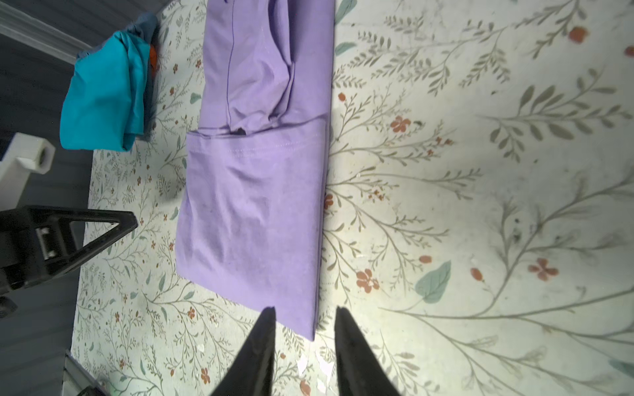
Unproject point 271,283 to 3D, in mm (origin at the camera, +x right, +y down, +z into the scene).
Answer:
(-35, 85, 223)

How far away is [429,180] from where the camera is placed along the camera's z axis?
0.17 metres

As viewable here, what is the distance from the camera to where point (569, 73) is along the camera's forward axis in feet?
0.45

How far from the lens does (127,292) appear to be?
0.42 m

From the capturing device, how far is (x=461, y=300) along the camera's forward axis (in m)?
0.15

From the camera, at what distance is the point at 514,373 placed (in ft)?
0.45

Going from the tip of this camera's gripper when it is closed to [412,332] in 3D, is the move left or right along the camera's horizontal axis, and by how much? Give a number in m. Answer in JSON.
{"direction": "right", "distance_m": 0.081}

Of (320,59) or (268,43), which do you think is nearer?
(320,59)

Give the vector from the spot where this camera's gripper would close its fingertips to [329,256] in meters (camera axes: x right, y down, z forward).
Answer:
(0.022, 0.004, 0.113)

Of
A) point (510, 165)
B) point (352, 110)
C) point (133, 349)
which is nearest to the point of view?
point (510, 165)

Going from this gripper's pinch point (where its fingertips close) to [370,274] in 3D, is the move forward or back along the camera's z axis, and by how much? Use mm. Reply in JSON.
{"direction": "forward", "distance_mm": 92}

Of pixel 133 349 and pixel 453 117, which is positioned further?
pixel 133 349

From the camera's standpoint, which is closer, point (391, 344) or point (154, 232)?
point (391, 344)

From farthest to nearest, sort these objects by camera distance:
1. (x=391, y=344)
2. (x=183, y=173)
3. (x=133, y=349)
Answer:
(x=133, y=349)
(x=183, y=173)
(x=391, y=344)

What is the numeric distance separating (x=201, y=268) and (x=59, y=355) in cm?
63.1

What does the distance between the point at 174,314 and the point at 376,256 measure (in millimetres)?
316

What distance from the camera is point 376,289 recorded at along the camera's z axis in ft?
0.60

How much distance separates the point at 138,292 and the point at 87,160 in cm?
46.2

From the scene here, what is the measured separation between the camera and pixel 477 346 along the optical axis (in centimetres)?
14.6

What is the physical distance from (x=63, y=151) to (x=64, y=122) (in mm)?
185

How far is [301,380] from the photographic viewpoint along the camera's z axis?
21.0 centimetres

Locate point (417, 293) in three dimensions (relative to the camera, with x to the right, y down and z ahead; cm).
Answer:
(8.3, 7.1, 16.7)

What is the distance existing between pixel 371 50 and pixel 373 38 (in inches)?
0.44

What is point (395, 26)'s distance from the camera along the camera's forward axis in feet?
0.64

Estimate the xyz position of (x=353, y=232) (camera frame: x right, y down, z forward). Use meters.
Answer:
(0.041, 0.033, 0.198)

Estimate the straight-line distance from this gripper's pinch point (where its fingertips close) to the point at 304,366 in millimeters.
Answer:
154

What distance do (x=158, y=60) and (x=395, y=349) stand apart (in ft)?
1.90
